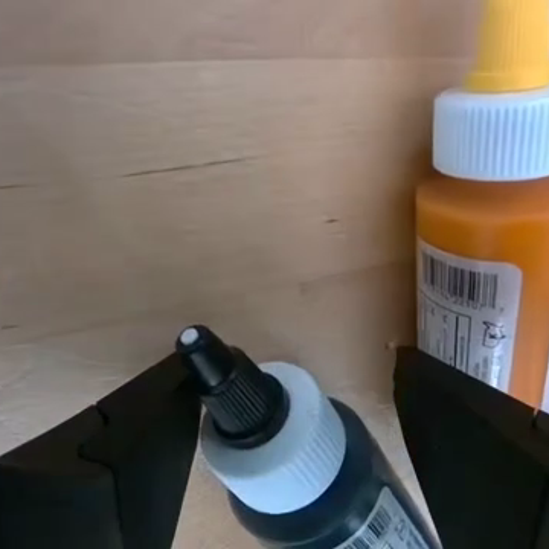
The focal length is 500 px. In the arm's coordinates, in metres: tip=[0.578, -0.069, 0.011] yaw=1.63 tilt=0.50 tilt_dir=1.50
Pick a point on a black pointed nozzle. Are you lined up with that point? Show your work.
Black pointed nozzle: at (244, 400)
Where the gripper would land: (277, 349)
Offset right in the picture ~ -0.021 m
Offset up in the picture ~ 0.010 m, after correcting for the viewing angle (in raw pixels, the point is below the landing spot)
Picture right, in the arm's axes = (cos(yaw), sin(yaw)) = (cos(1.63), sin(1.63)) = (-0.059, 0.998)
Picture up, in the arm's axes = (-sin(yaw), cos(yaw)) = (-0.998, -0.059)
Move = offset right * picture right + offset up * picture up = -0.021 * (-0.059, 0.998) + 0.010 * (-0.998, -0.059) = (-0.009, -0.022) m
New position = tip + move = (0.578, -0.069) + (-0.009, -0.022) = (0.569, -0.091) m
Length of the move = sqrt((-0.009)**2 + (-0.022)**2) = 0.024 m
Lined up (within 0.02 m)? 0.024 >= 0.02, so no
